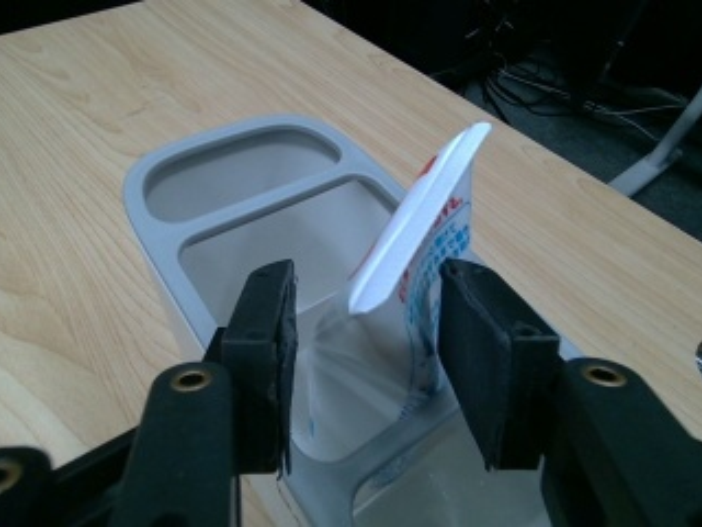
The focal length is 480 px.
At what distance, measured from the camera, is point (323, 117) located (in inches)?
14.30

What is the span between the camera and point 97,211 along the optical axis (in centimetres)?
27.8

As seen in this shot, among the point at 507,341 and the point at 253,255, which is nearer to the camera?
the point at 507,341

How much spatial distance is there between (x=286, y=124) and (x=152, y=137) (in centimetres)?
19.8

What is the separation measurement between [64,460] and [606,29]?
1.961 m

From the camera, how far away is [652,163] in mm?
1509

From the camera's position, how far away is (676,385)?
9.98 inches

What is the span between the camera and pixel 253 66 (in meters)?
0.395

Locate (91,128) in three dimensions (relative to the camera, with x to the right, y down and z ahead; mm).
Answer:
(-182, -94, 324)

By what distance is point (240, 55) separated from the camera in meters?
0.404

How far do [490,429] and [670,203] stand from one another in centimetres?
168.5

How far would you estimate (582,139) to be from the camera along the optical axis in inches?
62.95

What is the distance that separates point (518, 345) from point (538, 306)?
222 millimetres

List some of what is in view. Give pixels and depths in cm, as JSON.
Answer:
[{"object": "grey two-compartment container", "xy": [154, 183], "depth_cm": 14.5}]

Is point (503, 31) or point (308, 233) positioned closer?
point (308, 233)

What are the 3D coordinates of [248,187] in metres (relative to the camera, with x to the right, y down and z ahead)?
(-0.037, -0.027, 0.171)

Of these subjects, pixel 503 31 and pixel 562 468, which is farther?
pixel 503 31

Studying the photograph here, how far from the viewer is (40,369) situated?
0.214 meters
